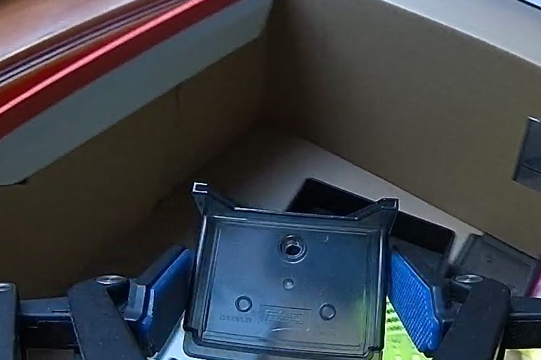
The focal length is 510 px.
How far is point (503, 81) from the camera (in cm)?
25.3
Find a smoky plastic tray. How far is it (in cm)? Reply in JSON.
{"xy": [286, 290], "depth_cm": 12.7}
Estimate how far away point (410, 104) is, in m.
0.295
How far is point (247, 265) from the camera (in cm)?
13.1
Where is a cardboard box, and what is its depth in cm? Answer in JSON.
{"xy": [354, 65], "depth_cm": 30.4}
